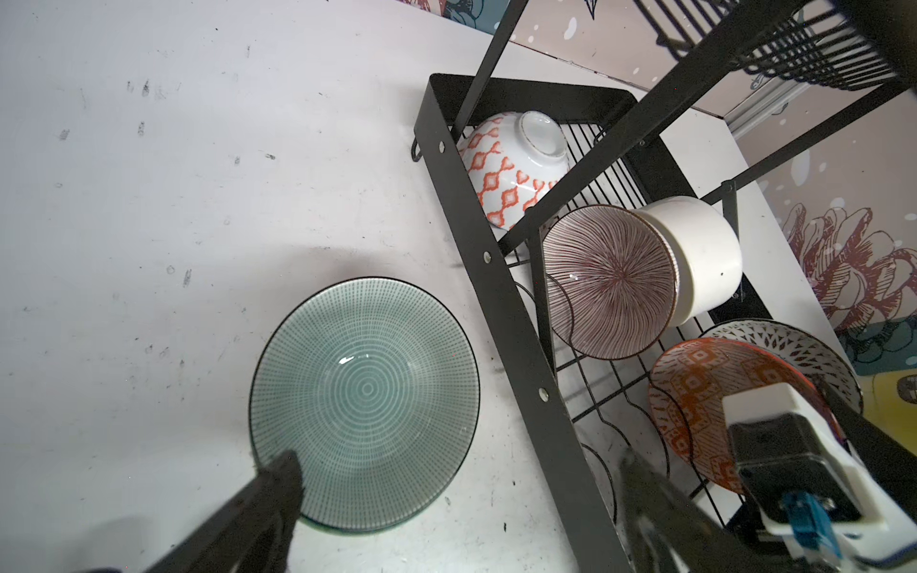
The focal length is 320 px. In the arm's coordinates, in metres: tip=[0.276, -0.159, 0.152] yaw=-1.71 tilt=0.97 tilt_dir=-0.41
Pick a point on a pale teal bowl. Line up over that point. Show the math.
Pale teal bowl: at (367, 391)
Spot straight below the gripper: (384, 457)
Error right in the image ≈ -0.013 m
Error up in the image ≈ 0.035 m
Image right, in the arm's axes = (cos(yaw), sin(yaw)) = (cos(-1.71), sin(-1.71)) = (-0.139, -0.990)
Image up, in the arm's axes = (-sin(yaw), cos(yaw)) = (0.990, -0.139)
Move = error right · image right + error up · image up = -0.013 · (-0.139, -0.990) + 0.035 · (0.990, -0.139) = (0.036, 0.008) m
Goal = tip + move = (0.276, -0.159) + (0.036, 0.008) = (0.312, -0.151) m
Length of the move = √(0.036² + 0.008²) = 0.037 m
Lined up before the move (within 0.02 m)? 0.037 ≥ 0.02, so no
